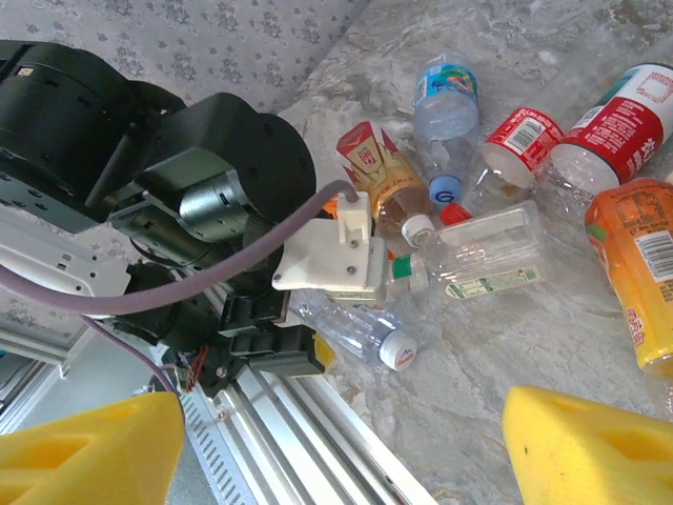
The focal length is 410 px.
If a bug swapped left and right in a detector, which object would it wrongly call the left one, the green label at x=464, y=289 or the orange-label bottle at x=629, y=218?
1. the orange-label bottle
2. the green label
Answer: 1.
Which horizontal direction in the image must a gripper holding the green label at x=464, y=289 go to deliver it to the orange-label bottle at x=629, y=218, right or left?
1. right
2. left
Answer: 1.
